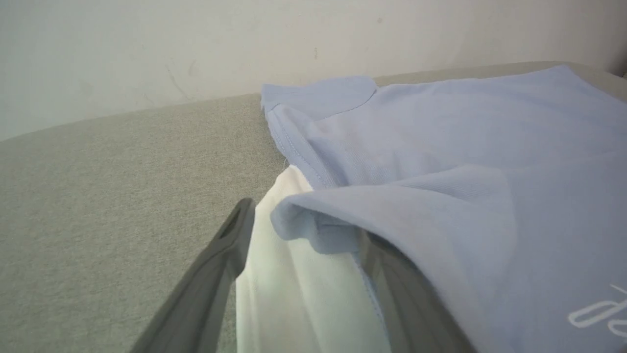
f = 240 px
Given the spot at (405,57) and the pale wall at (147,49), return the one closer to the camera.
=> The pale wall at (147,49)
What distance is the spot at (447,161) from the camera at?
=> 20 centimetres
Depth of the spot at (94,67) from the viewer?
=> 37 centimetres
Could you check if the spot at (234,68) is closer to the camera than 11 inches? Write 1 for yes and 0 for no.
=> 0
